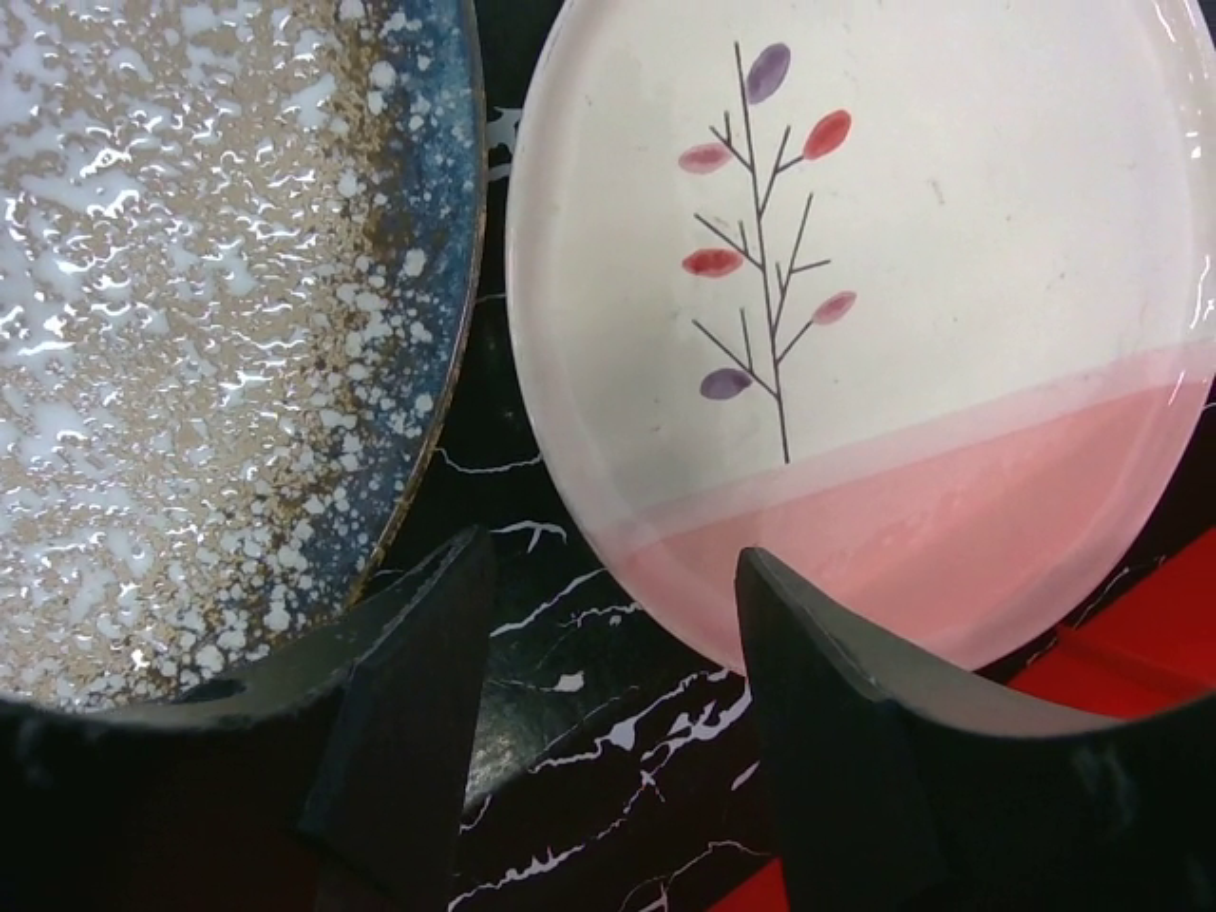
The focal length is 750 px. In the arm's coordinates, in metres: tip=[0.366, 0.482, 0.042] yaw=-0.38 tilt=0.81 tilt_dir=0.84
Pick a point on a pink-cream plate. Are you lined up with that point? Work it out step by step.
Pink-cream plate: at (859, 266)
Where the gripper would land if lowered vertically: (588, 548)
Error right in the image ≈ 0.068 m
Error up in the image ≈ 0.062 m
Image right, in the arm's axes = (cos(yaw), sin(yaw)) = (cos(-0.38), sin(-0.38)) = (0.929, -0.371)
Image up, in the arm's axes = (-sin(yaw), cos(yaw)) = (0.371, 0.929)
Move = error right · image right + error up · image up = 0.068 · (0.929, -0.371) + 0.062 · (0.371, 0.929) = (0.086, 0.032) m
Goal = tip + move = (0.366, 0.482) + (0.086, 0.032) = (0.452, 0.514) m
Distance to move = √(0.086² + 0.032²) = 0.092 m
Lined up (within 0.02 m)? 0.092 ≥ 0.02, so no
